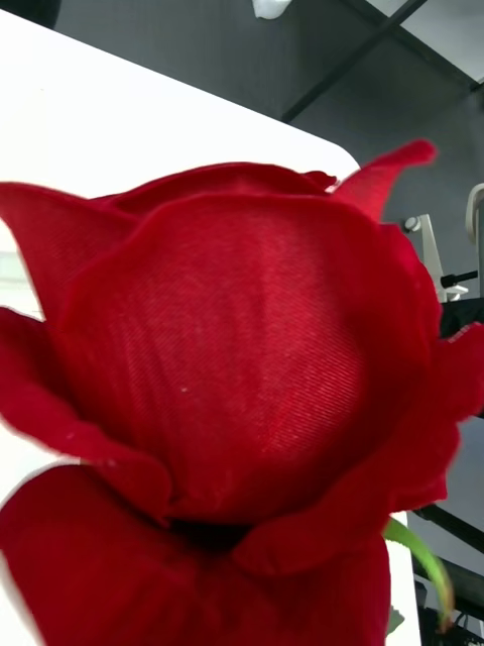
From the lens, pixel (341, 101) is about 1.66 m away.
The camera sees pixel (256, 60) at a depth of 1.43 m.
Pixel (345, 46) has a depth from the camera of 1.75 m.
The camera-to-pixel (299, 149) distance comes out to 0.37 m.
